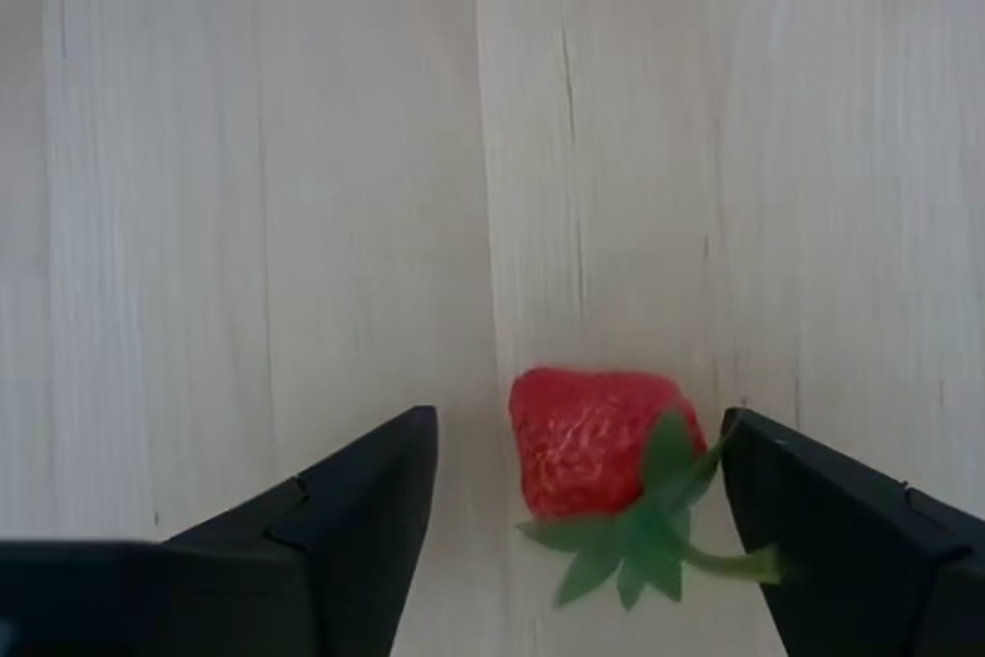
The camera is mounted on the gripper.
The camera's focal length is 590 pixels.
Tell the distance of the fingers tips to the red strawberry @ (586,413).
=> 14 millimetres
